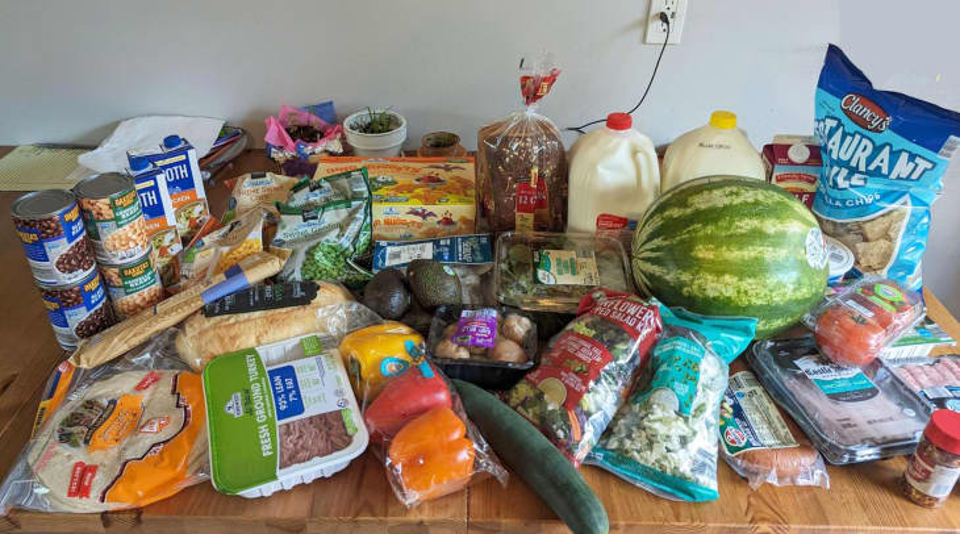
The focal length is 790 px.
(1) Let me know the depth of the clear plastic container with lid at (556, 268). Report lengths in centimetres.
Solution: I'd say 131.3 cm.
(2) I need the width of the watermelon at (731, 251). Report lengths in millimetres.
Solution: 290 mm or so.
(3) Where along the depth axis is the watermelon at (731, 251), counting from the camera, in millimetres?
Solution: I'd say 1163 mm.
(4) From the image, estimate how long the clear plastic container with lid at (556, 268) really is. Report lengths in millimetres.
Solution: Looks like 227 mm.
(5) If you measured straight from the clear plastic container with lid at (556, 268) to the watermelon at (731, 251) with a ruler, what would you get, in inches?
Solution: Looks like 11.3 in.
